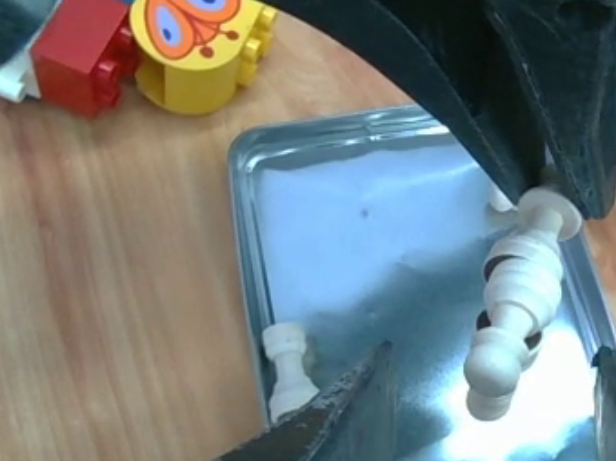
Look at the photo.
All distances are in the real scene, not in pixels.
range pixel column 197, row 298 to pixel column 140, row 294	0.7 in
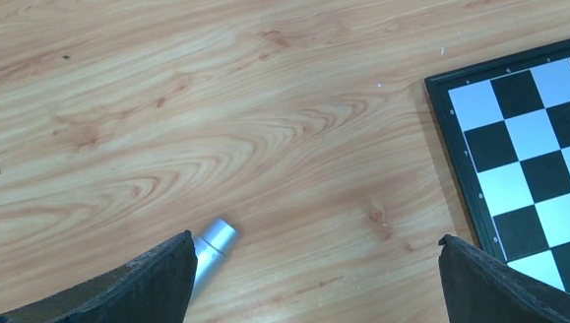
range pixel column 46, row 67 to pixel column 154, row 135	4.5 in
